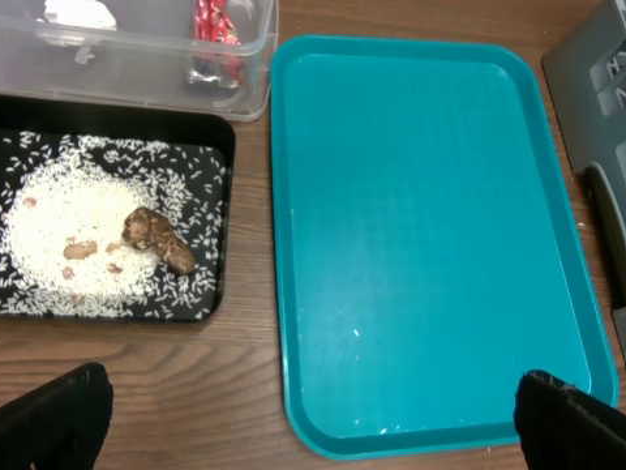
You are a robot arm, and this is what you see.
From the camera, how far is point (56, 315)? Reply in plain English.
The distance from the camera to point (56, 315) comes out to 0.339 meters.
distance from camera to point (506, 404)? Reply in plain English.
Point (506, 404) lies at roughly 0.370 meters from the camera.
How far are point (612, 68) and point (13, 69) from each other? Reply in plain English.
The direct distance between point (612, 68) and point (13, 69) works out to 0.565 meters.
I'd like the distance from the camera to point (268, 89). Reply in plain English.
Relative to the camera, point (268, 89) sits at a depth of 0.428 meters.
Point (132, 317) or point (612, 68): which one is farther away from the camera? Reply in plain English.
When point (132, 317) and point (612, 68) are compared by camera distance, the farther is point (612, 68).
How far away does point (468, 107) sit from the point where this was shot? Reply in plain English.
The distance between the lens and point (468, 107) is 0.468 meters.
